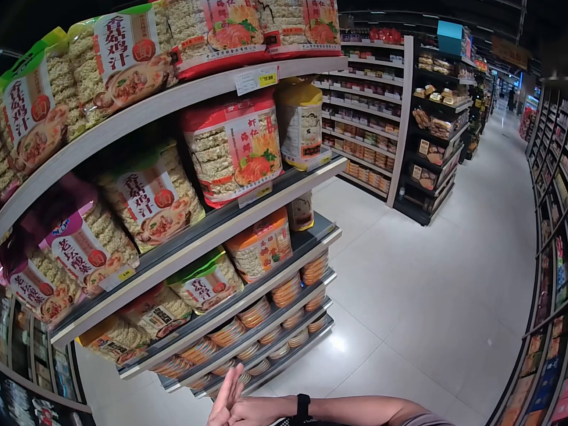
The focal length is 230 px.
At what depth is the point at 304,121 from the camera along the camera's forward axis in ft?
1.72

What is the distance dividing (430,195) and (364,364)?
1.64 m

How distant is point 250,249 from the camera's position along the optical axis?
616mm

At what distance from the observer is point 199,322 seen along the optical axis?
61.4 cm

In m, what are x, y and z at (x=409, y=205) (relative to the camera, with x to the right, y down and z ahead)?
(1.349, -0.086, 2.203)

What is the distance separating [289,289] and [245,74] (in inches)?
31.09

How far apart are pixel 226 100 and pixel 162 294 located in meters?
0.50

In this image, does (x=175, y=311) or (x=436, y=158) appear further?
(x=436, y=158)

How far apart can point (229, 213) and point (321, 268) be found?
0.60 m

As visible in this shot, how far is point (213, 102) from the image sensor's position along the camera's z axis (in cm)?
36.6

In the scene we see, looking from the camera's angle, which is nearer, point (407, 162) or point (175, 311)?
point (175, 311)

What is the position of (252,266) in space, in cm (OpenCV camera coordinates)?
(-9.4, 15.7, 66.0)

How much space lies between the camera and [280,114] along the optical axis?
0.54 meters

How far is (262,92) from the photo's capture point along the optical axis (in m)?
0.41

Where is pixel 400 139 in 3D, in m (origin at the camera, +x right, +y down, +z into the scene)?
(1.066, -0.690, 1.828)

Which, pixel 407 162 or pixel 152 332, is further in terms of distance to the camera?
pixel 407 162

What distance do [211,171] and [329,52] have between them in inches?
14.33

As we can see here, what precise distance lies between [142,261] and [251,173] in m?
0.32

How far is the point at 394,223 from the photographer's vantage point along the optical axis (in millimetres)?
2158

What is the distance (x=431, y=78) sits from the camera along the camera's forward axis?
1.38 m

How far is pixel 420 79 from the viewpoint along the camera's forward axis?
138.6cm

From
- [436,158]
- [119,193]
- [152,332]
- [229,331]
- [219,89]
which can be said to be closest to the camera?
[219,89]

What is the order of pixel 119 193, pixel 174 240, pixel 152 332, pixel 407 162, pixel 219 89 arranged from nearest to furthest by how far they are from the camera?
pixel 219 89
pixel 119 193
pixel 174 240
pixel 152 332
pixel 407 162
